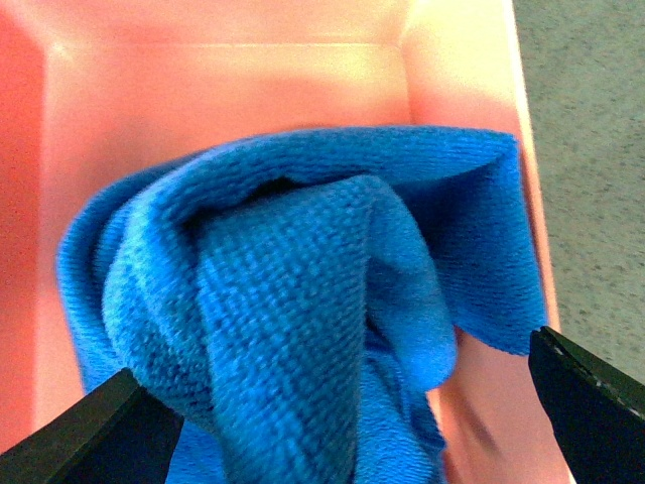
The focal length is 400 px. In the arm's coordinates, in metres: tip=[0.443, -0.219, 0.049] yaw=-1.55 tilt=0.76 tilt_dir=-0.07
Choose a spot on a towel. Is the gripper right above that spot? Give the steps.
Towel: pixel (302, 303)
Where the gripper would land: (314, 339)
Error right in the image ≈ -0.015 m
Error up in the image ≈ 0.005 m
Image right, in the arm's axes = (cos(yaw), sin(yaw)) = (cos(-1.55), sin(-1.55)) = (0.021, -1.000)
Image up, in the arm's axes = (-sin(yaw), cos(yaw)) = (1.000, 0.021)
Move = error right × image right + error up × image up = -0.015 × (0.021, -1.000) + 0.005 × (1.000, 0.021) = (0.005, 0.015) m
New position = tip + move = (0.443, -0.219) + (0.005, 0.015) = (0.448, -0.204) m
Distance to move = √(0.005² + 0.015²) = 0.016 m
Lined up (within 0.02 m)? 0.016 < 0.02, so yes
